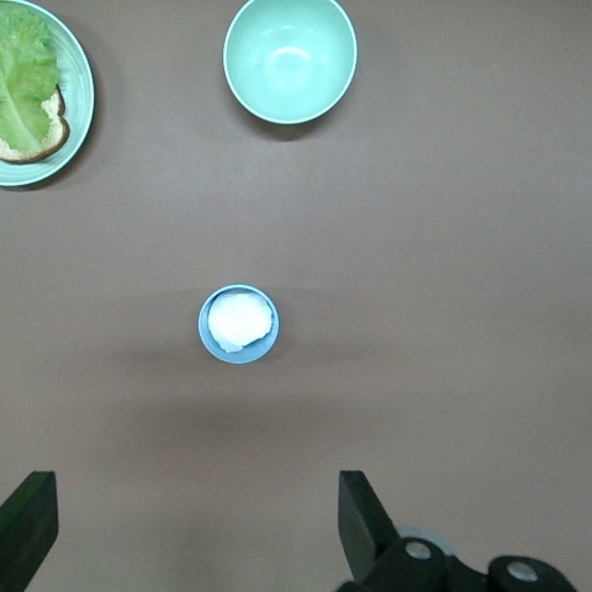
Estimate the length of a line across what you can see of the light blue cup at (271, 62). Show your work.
Actual span ~ 13.7 cm
Opposite edges: (223, 62), (357, 62)
Span in pixels = 357 - 223 = 134 px
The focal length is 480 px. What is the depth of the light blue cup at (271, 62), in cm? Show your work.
Distance = focal length * actual span / span in pixels = 480 * 13.7 / 134 = 49.1 cm
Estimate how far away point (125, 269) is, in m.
0.569
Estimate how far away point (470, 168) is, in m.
0.538
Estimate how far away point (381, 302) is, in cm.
56.4
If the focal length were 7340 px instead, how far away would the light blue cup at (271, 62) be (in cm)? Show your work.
Distance = focal length * actual span / span in pixels = 7340 * 13.7 / 134 = 750.4 cm
